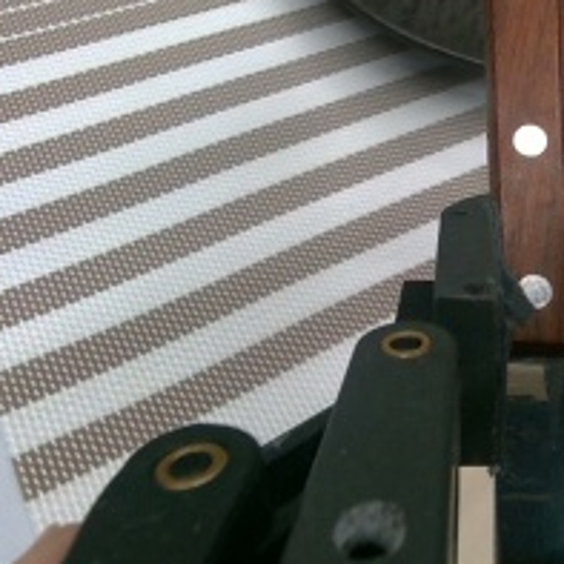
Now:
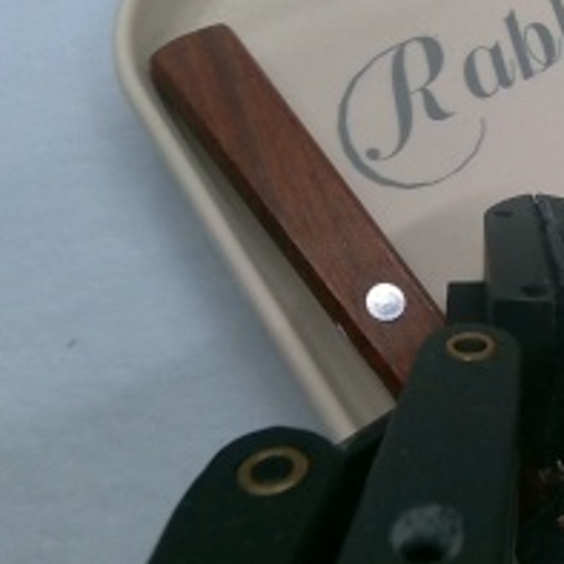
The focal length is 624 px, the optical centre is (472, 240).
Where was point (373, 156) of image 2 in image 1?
out of view
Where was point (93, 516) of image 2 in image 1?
out of view
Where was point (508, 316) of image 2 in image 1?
on the gripper
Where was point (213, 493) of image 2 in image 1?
on the gripper
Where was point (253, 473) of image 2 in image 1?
on the gripper
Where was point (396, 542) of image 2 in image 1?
on the gripper
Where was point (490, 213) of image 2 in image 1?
on the gripper
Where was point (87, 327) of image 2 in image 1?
out of view
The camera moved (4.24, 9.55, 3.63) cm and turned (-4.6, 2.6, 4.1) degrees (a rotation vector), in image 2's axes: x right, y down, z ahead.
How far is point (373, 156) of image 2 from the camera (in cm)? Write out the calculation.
Same point in image 1: out of view, so can't triangulate
Depth ≈ 11.9 cm
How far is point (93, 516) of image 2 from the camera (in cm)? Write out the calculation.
Same point in image 1: out of view, so can't triangulate
Depth ≈ 9.0 cm
